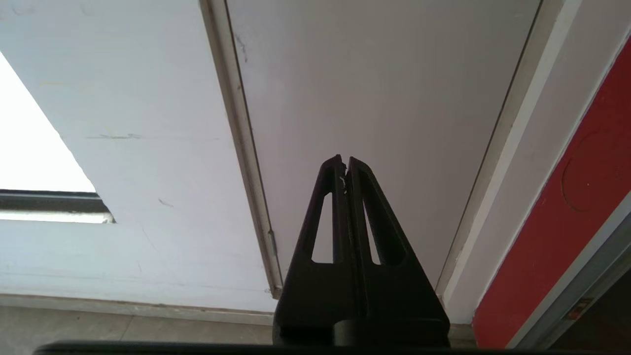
[request] What's the distance to the surface at 321,98 from the camera position?
a. 152 cm b. 63 cm c. 98 cm d. 237 cm
[reply] b.
[request] Work out how far the surface at 430,247 is from the camera's viewpoint.
a. 88 cm b. 23 cm c. 36 cm d. 56 cm
[reply] a.
[request] Using depth, how far is the surface at 243,146 from the surface at 30,121?
a. 12 cm b. 26 cm c. 6 cm d. 52 cm
[reply] d.
